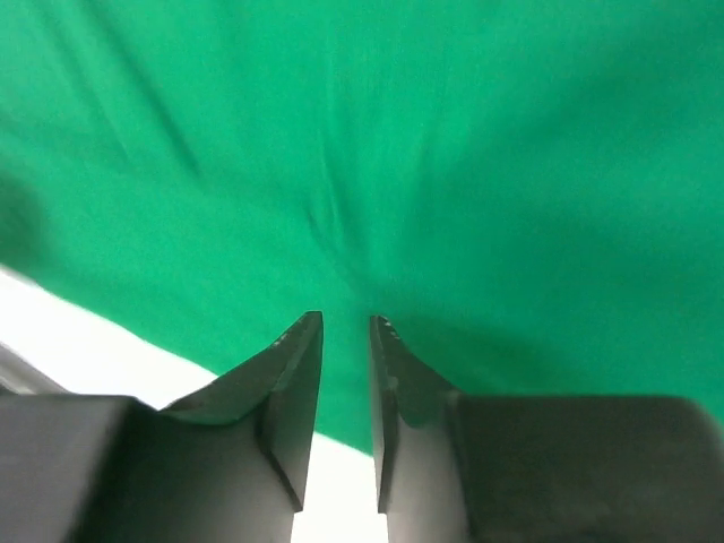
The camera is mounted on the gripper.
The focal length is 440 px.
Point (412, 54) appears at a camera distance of 6 inches.
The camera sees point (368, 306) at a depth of 8 inches.
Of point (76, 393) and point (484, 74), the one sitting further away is point (76, 393).
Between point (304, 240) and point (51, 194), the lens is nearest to point (304, 240).
